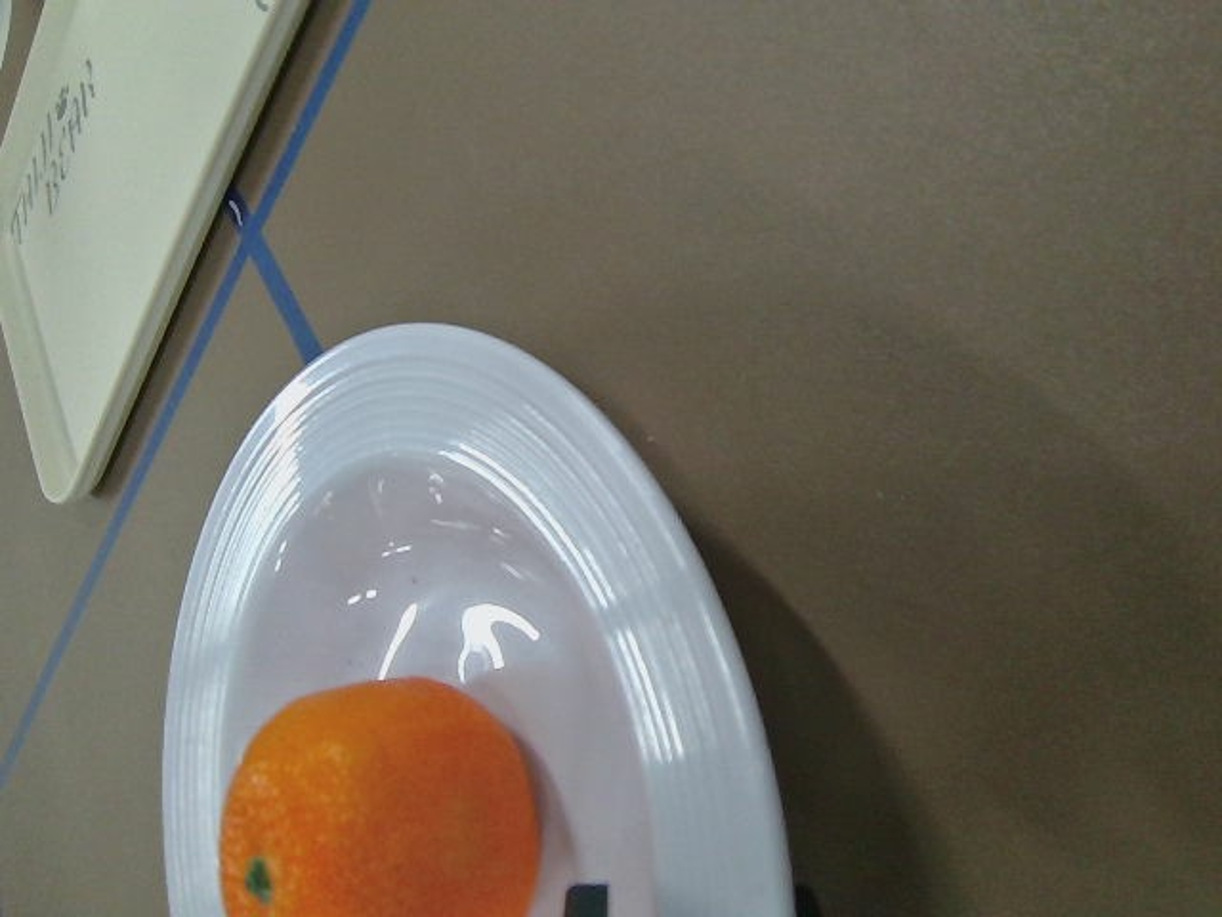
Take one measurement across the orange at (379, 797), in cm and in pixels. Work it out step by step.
Actual size ≈ 6.2 cm
Opposite edges: (228, 797), (537, 797)
Size in pixels = 537 − 228 = 309 px
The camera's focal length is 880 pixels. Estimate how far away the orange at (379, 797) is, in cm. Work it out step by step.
Depth = focal length × actual size / size in pixels = 880 × 6.2 / 309 = 17.7 cm
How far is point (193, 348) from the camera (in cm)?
35.8
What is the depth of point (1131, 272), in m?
0.136
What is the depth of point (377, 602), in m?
0.229
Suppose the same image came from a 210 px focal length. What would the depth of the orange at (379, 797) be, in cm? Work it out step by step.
Depth = focal length × actual size / size in pixels = 210 × 6.2 / 309 = 4.2 cm
